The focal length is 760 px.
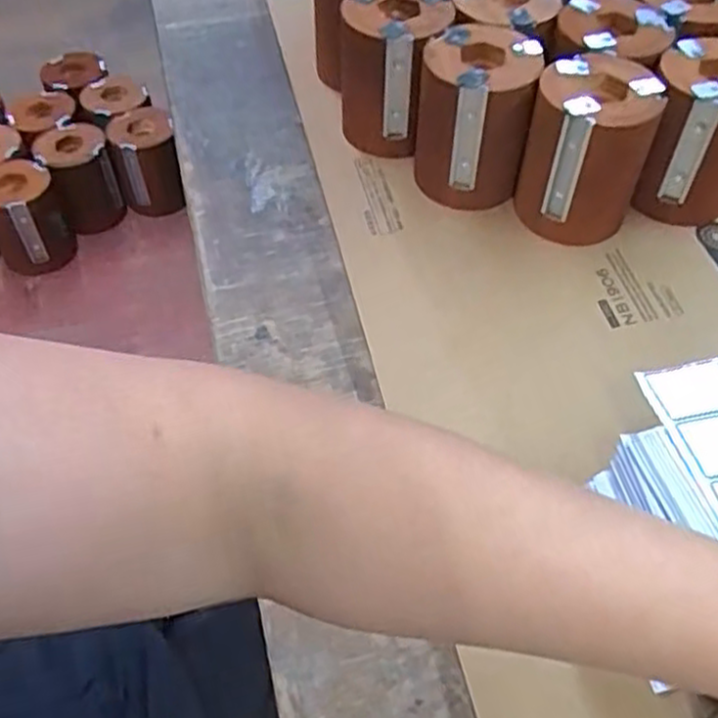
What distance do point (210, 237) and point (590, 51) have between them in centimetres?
29.5

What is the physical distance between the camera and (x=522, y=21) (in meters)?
0.536

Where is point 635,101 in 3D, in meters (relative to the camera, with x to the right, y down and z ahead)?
(0.174, -0.162, 0.472)

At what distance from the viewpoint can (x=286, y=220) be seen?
56.7 cm

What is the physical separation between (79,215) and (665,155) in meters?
0.641

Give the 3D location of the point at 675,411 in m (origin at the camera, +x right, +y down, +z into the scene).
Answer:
(0.158, 0.026, 0.377)

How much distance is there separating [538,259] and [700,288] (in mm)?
110

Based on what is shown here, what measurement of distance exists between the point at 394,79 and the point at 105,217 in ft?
1.544

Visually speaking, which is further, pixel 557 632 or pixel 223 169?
pixel 223 169

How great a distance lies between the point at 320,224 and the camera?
1.854 feet

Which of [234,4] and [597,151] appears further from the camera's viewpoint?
[234,4]

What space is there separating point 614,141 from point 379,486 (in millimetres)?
338

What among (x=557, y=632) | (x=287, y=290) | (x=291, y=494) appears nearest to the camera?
(x=291, y=494)

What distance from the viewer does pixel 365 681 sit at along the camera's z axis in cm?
37.0

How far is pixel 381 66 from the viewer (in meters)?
0.534

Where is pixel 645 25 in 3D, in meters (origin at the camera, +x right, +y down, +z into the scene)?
(0.202, -0.235, 0.529)

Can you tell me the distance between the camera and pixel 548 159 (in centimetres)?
49.7

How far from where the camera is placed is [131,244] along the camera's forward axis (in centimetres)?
90.0

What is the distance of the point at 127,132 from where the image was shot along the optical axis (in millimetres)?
874

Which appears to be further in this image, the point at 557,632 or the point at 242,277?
the point at 242,277

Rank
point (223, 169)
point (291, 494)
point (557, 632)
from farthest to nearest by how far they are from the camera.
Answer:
point (223, 169), point (557, 632), point (291, 494)

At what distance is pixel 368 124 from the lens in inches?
22.90
